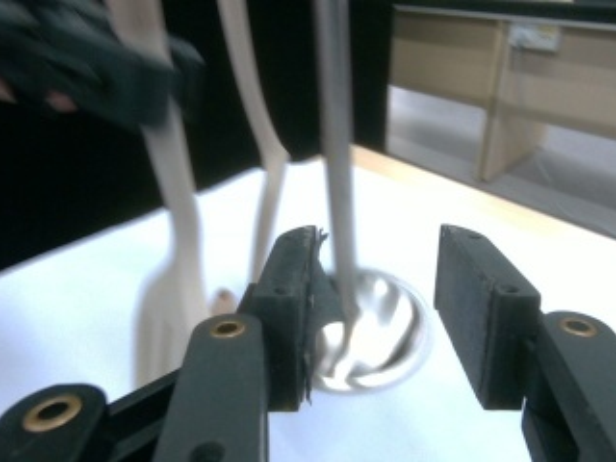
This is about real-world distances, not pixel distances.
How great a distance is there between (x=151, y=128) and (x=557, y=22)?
117.3 cm

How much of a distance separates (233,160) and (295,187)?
1.545ft

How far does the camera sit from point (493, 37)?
1540 millimetres

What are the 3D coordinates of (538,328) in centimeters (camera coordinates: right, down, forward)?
(4.0, 1.7, 6.9)

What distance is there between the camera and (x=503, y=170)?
1.933m

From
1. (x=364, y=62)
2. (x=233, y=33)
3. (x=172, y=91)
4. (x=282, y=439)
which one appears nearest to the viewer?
(x=172, y=91)

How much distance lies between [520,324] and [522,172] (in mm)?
2155

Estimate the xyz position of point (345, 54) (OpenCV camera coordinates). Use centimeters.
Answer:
(2.2, -10.3, 24.4)

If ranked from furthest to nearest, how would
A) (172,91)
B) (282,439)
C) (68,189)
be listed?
(68,189)
(282,439)
(172,91)

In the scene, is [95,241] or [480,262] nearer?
[480,262]

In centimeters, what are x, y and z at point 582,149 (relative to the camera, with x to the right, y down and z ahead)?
(144.6, -43.2, 209.0)

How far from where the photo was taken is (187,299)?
17.1cm

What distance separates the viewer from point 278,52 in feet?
3.625

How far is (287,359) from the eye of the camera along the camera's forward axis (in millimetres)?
73

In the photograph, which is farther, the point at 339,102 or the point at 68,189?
the point at 68,189

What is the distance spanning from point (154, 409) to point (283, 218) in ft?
1.520

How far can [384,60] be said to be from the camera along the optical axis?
4.493ft

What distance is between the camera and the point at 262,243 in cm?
29.2

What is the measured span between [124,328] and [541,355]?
1.261ft

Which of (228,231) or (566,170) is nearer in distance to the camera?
(228,231)

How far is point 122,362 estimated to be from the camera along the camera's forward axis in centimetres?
35.4

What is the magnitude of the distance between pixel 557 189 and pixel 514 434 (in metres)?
1.839

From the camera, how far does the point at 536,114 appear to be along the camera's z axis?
1.589 meters
